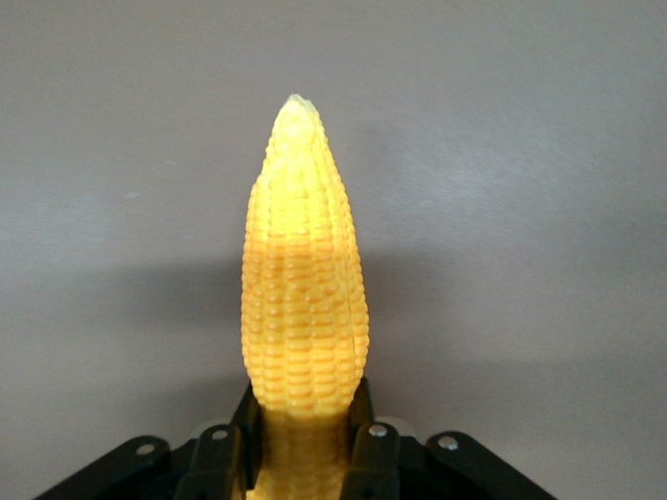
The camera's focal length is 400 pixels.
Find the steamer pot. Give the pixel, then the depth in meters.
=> I can't find the steamer pot in this picture.
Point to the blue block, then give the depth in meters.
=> There isn't a blue block in this view.
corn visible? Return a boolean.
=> True
